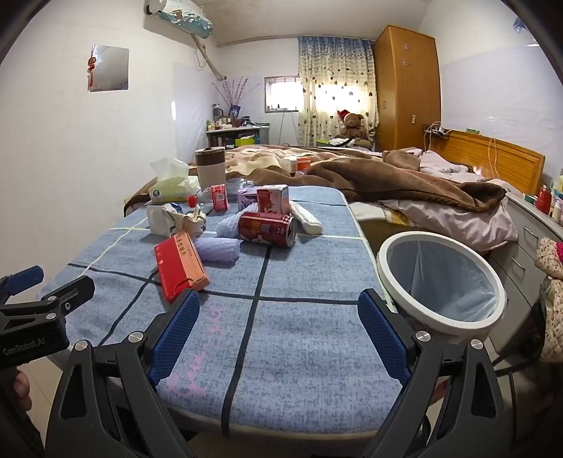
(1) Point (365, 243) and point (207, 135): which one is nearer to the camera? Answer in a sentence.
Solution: From the camera's viewpoint, the closer of point (365, 243) and point (207, 135) is point (365, 243).
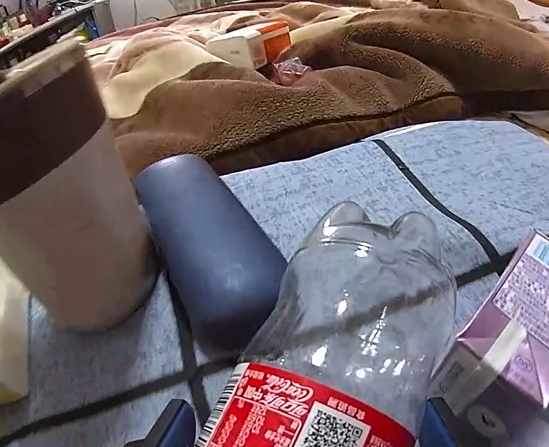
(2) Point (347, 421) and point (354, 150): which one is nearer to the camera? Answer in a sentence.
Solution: From the camera's viewpoint, the closer of point (347, 421) and point (354, 150) is point (347, 421).
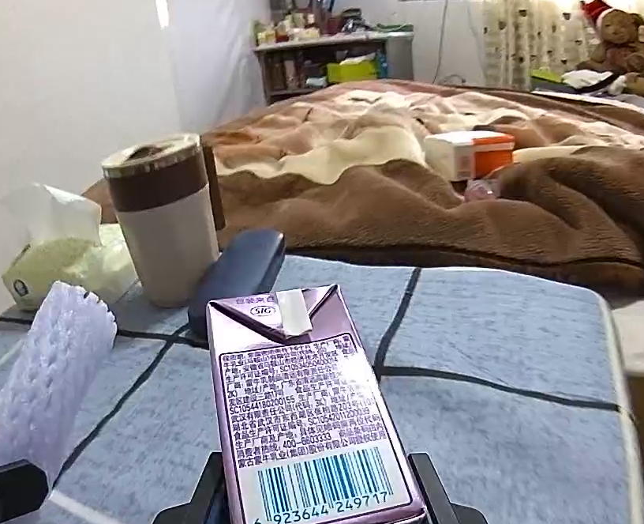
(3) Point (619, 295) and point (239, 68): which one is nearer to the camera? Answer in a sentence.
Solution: From the camera's viewpoint, the closer of point (619, 295) and point (239, 68) is point (619, 295).
